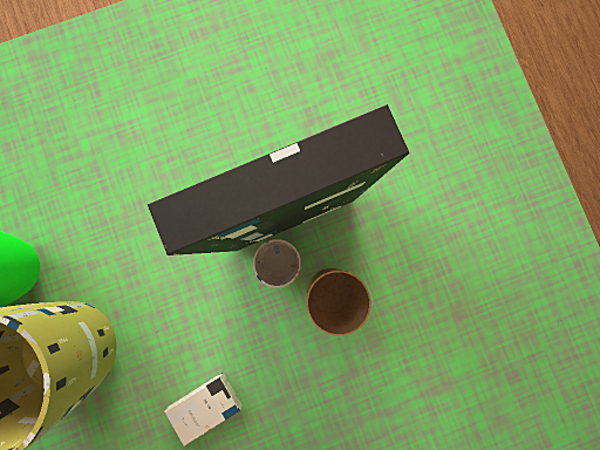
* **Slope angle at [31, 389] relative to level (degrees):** 81
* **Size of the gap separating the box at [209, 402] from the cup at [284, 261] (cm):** 11.8
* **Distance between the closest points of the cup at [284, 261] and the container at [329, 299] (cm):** 1.5
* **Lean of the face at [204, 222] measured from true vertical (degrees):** 90
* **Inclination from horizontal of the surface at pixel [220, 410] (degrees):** 0
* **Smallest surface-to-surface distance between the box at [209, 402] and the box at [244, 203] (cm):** 13.7
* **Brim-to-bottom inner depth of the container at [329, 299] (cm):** 7.8
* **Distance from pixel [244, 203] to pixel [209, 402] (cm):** 27.3
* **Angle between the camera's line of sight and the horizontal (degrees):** 86
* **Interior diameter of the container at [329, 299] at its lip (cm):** 5.5
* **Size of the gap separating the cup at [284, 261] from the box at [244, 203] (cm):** 0.6
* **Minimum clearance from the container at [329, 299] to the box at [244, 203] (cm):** 5.5
